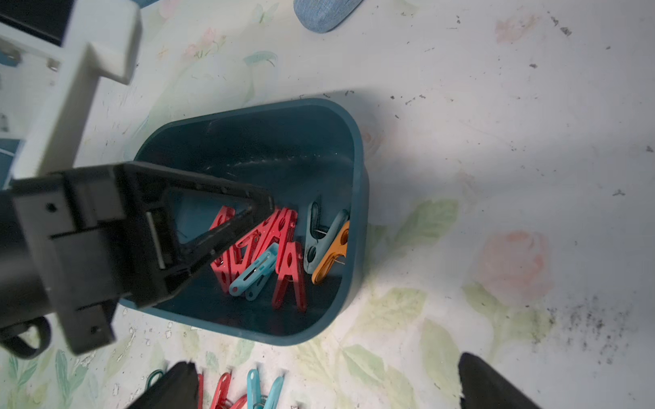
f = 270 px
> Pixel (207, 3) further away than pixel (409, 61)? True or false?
true
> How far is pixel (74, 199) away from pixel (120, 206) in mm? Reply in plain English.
I get 15 millimeters.
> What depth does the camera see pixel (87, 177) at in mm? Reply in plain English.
About 103 millimeters from the camera.
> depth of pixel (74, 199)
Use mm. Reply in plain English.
It's 102 millimeters away.
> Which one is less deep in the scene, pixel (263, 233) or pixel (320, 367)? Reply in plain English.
Pixel (320, 367), by the look of it.
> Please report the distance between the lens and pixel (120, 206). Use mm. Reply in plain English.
Its depth is about 108 millimeters.
